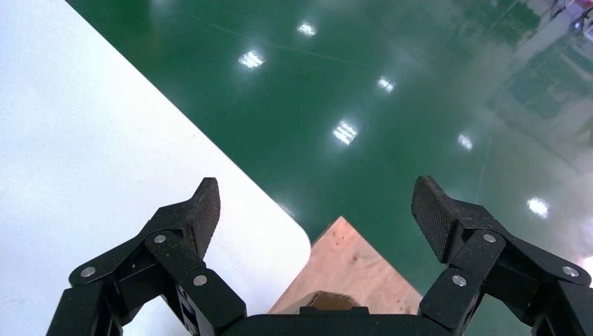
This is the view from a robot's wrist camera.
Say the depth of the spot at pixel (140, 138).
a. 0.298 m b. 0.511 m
b
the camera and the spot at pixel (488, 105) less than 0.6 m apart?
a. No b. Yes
a
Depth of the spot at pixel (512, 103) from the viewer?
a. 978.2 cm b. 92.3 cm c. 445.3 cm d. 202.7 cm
b
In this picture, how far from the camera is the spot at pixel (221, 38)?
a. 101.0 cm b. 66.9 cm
b
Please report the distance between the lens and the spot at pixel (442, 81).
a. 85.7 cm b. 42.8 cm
a
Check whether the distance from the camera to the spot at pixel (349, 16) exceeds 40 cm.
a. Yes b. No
a
